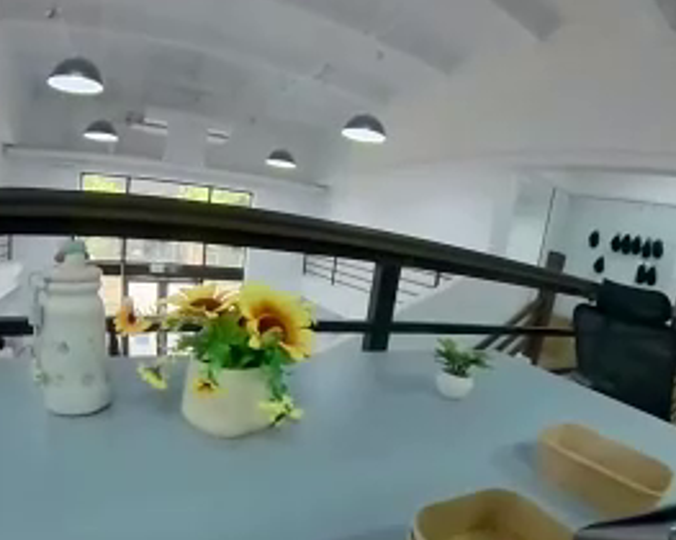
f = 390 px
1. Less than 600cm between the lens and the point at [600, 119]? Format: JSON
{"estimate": true}
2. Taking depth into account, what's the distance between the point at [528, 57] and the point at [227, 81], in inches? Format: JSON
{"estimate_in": 150.2}
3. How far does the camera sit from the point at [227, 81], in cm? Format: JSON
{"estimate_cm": 535.4}
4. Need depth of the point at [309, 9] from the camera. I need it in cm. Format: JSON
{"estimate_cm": 404.7}
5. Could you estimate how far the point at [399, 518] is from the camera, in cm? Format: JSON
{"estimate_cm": 29.1}
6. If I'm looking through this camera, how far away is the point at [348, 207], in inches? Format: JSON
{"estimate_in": 264.9}
